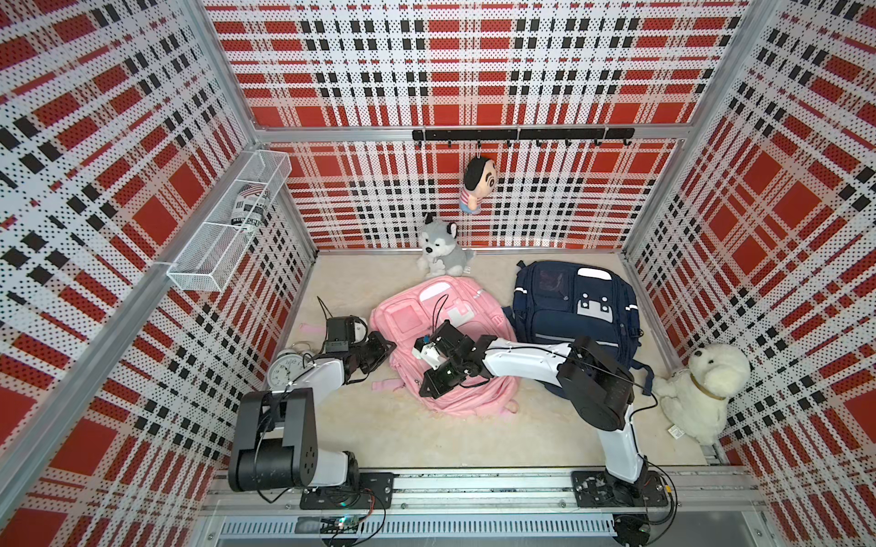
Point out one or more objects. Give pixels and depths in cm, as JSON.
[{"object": "striped can in basket", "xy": [249, 208], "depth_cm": 75.0}, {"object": "white wire mesh basket", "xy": [207, 260], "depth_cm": 70.0}]
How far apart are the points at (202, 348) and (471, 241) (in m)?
0.88
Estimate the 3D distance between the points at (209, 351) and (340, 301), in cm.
39.3
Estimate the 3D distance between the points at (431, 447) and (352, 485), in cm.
20.8
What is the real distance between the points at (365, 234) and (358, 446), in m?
0.73
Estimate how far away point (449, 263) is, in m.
1.08
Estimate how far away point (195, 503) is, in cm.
71.7
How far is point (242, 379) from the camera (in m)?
0.88
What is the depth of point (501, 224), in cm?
122.6
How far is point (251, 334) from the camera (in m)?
0.92
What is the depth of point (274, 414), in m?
0.48
